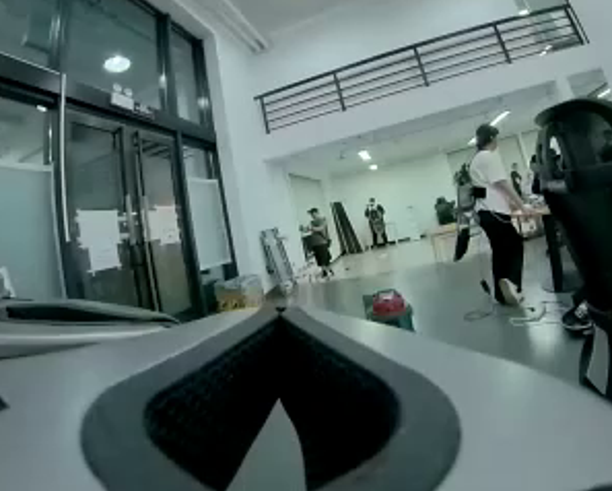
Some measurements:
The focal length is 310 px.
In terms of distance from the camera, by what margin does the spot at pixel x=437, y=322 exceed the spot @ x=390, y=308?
0.45 m
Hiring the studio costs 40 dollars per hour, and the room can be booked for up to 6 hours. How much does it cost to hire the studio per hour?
Hiring the studio costs 40 dollars per hour.
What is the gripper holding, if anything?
Nothing that can be seen
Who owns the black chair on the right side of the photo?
The photo can't show who owns the chair.
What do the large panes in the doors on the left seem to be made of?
Glass
